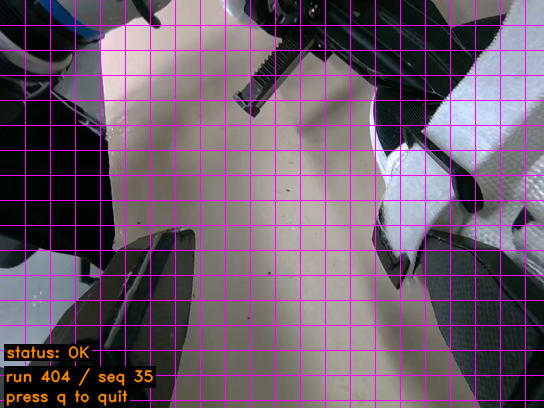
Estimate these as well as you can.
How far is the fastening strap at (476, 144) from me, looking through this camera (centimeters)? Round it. 8 centimeters
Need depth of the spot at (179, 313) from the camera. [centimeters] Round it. 8 centimeters
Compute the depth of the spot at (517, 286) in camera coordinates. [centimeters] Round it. 6 centimeters
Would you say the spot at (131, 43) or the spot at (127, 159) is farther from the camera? The spot at (131, 43)
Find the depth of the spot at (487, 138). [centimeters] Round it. 8 centimeters
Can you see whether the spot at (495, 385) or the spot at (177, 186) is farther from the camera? The spot at (177, 186)
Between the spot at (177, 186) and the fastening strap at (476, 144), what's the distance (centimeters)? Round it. 17 centimeters
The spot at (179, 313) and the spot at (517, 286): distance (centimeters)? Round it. 7 centimeters
